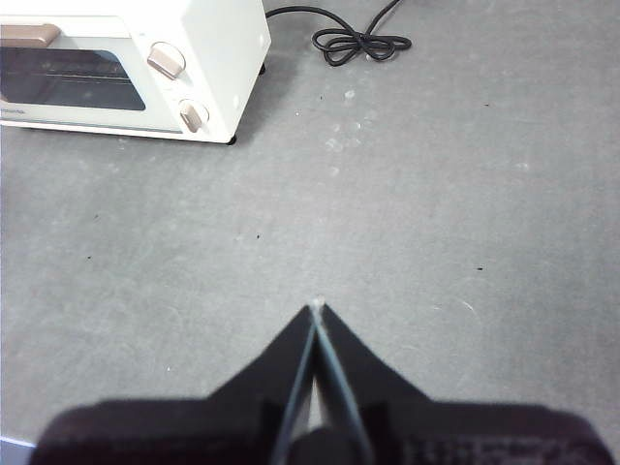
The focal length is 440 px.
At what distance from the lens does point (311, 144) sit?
0.58 m

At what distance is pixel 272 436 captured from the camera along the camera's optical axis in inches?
2.57

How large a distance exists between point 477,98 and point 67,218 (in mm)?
558

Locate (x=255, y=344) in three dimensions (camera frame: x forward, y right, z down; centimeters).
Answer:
(44.5, -6.4, 11.6)

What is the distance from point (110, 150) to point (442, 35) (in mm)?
516

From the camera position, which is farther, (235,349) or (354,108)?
(354,108)

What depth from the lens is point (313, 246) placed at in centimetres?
49.8

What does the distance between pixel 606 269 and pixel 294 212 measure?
0.34 m

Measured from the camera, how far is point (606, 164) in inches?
20.02

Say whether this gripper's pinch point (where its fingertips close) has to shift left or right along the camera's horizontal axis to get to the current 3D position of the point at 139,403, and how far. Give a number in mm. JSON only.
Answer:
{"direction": "left", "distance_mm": 23}

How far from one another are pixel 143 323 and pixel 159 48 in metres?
0.29

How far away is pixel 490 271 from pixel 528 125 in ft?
0.71

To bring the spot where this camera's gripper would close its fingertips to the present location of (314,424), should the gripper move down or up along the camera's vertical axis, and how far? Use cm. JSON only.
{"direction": "down", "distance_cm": 15.0}

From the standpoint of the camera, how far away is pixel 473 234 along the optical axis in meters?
0.48

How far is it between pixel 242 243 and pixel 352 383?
1.431 feet

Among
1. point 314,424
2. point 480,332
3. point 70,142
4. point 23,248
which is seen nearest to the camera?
point 314,424

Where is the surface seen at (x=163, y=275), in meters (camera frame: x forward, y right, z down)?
(0.499, -0.176, 0.051)

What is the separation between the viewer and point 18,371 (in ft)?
1.49

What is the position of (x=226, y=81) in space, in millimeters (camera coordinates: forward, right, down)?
(524, -110, -179)

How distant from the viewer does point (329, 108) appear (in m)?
0.61

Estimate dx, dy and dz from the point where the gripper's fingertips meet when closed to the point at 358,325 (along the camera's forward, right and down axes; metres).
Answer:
(0.309, 0.042, 0.070)

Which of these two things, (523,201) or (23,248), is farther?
(23,248)

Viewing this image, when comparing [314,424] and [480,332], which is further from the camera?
[480,332]

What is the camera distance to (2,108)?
601mm

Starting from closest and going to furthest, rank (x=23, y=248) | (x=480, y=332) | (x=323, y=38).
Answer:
(x=480, y=332) < (x=23, y=248) < (x=323, y=38)

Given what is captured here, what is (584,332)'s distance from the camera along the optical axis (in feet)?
1.36

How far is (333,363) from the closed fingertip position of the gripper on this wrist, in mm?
41
